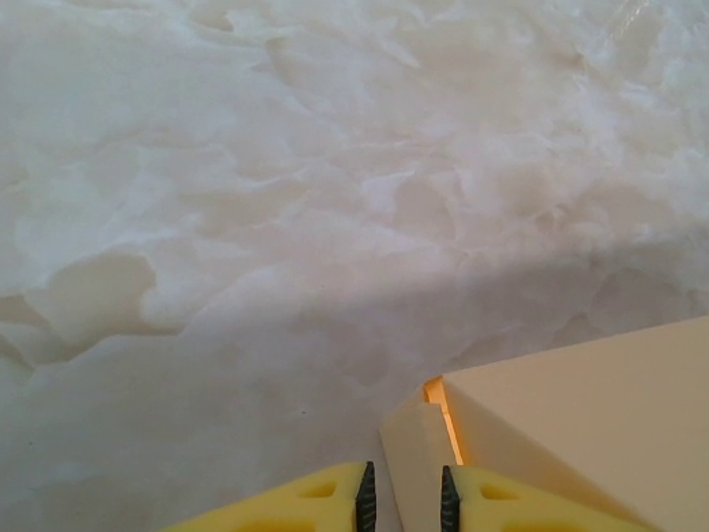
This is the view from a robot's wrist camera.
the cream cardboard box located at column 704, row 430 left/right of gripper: right
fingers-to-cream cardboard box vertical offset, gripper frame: 0.2 inches up
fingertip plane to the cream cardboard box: 0.4 inches
